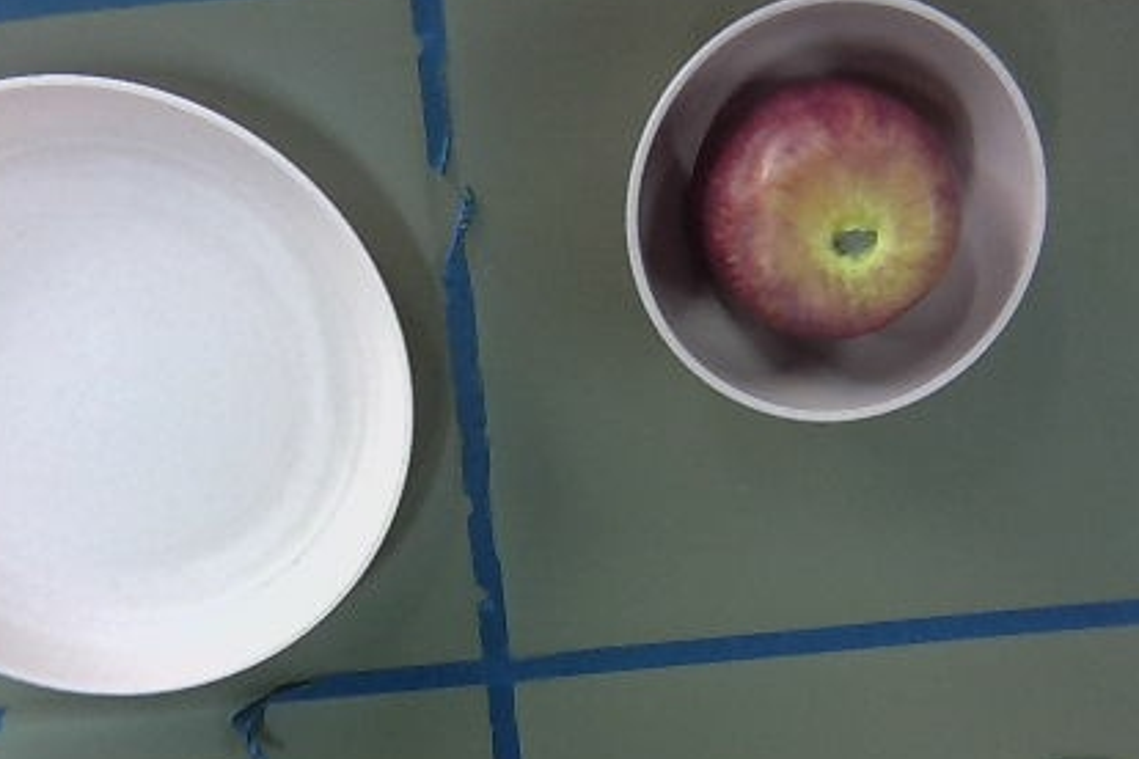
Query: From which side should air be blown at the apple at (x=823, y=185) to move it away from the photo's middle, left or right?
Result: left
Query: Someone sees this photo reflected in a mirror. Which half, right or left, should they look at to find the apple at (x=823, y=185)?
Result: left
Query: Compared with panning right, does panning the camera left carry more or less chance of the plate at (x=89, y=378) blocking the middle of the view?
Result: more
